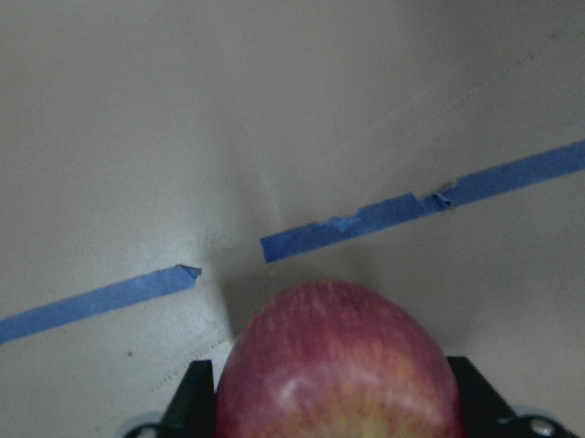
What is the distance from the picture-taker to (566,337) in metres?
0.157

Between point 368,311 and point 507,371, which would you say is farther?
point 507,371

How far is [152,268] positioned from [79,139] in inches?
2.18

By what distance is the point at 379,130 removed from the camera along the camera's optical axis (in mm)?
150

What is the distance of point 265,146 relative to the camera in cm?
15.3

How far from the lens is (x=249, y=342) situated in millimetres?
141

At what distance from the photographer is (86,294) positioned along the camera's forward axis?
6.57 inches

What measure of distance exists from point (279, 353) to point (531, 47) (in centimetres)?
13.1

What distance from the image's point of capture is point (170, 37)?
0.150m

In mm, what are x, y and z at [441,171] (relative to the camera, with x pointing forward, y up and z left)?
(151, 17, -52)

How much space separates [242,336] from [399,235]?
0.068m

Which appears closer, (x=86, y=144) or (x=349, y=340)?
(x=349, y=340)

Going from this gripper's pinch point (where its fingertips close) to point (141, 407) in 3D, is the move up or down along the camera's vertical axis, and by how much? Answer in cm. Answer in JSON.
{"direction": "down", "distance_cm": 1.9}

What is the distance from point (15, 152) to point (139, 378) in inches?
3.93

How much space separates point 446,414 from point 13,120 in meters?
0.178

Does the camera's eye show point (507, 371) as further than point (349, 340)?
Yes

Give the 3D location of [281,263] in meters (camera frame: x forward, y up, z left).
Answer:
(0.159, -0.017, 0.005)

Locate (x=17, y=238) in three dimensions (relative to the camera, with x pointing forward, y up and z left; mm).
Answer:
(165, -8, 108)

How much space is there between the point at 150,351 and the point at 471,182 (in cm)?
13.8

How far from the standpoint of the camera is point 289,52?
148 mm

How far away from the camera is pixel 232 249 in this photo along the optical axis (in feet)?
0.525

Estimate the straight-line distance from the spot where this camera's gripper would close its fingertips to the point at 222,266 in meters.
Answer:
0.055

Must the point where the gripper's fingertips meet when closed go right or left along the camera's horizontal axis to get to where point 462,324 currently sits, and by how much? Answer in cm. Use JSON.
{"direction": "right", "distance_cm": 5.1}

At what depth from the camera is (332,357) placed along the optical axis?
0.119 meters

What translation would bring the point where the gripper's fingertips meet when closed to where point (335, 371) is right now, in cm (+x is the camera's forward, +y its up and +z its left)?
(-4.3, 1.5, 0.0)
